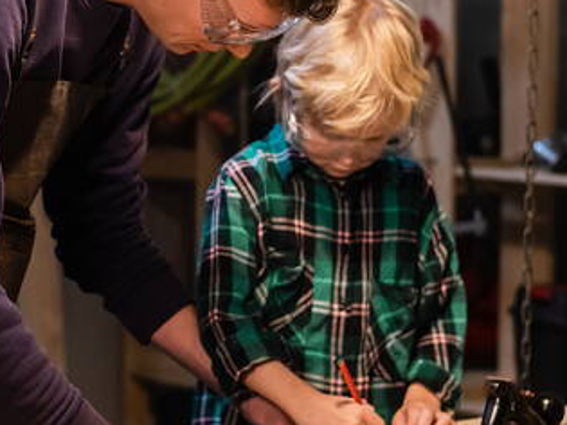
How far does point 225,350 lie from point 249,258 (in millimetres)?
161

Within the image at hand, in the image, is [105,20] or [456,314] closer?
[105,20]

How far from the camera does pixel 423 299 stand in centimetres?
257

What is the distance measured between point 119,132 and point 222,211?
0.96ft

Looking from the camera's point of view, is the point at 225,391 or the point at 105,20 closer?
the point at 105,20

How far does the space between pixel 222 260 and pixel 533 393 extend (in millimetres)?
520

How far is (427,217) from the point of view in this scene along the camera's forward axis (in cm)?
259

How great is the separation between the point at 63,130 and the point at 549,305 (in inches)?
91.4

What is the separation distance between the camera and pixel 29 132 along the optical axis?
204cm

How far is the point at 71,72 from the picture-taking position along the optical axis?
2.03 metres

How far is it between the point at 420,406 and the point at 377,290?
0.81 feet

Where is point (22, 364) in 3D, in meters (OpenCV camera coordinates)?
(-0.28, 0.17, 1.71)

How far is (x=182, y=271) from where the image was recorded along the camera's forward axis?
531 centimetres

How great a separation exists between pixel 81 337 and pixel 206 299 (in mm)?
2720

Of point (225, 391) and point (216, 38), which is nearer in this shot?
point (216, 38)

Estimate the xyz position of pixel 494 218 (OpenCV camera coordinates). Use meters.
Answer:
(0.67, 0.02, 5.18)

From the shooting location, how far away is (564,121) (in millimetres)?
5032

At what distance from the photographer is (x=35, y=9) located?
185cm

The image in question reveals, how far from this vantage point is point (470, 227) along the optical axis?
166 inches

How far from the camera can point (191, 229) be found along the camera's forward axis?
5.24 metres

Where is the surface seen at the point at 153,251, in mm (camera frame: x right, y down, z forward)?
(-192, 57, 2350)
